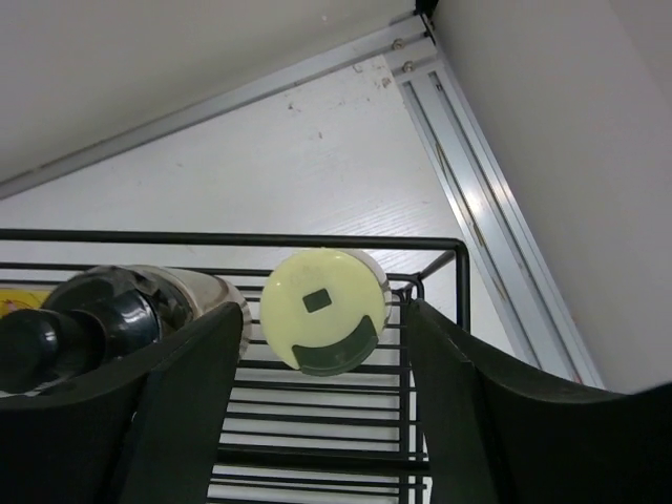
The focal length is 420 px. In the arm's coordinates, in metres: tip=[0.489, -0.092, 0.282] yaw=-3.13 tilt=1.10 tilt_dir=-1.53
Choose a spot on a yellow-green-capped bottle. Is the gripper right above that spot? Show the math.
Yellow-green-capped bottle: pixel (323, 311)
Spot straight below the gripper: (324, 309)
Gap right in the picture ≈ -0.001 m
Gap up in the picture ≈ -0.001 m
Picture right, in the arm's axes = (cos(yaw), sin(yaw)) = (cos(-3.13), sin(-3.13)) = (-1.000, -0.012)
Picture up, in the arm's axes = (-sin(yaw), cos(yaw)) = (0.012, -1.000)
Move = gap right × picture right + gap up × picture up = -0.001 × (-1.000, -0.012) + (-0.001) × (0.012, -1.000) = (0.001, 0.001) m
New position = tip + move = (0.489, -0.092) + (0.001, 0.001) = (0.490, -0.091) m
Distance to move = √(0.001² + 0.001²) = 0.001 m
Lined up (within 0.02 m)? 0.001 < 0.02, so yes
